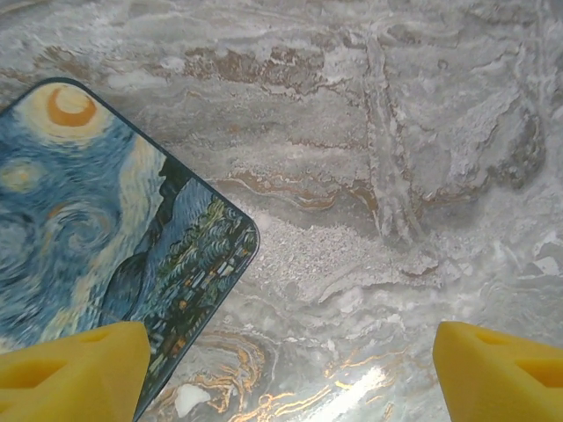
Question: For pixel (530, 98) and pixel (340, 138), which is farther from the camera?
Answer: Pixel (530, 98) lies farther out.

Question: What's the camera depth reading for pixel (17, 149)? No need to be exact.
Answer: Approximately 15cm.

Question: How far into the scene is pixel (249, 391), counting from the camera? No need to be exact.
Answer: Around 23cm.

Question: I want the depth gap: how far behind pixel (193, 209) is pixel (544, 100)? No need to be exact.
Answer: I'd say 23cm.

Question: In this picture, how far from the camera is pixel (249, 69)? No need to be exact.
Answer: Approximately 28cm.

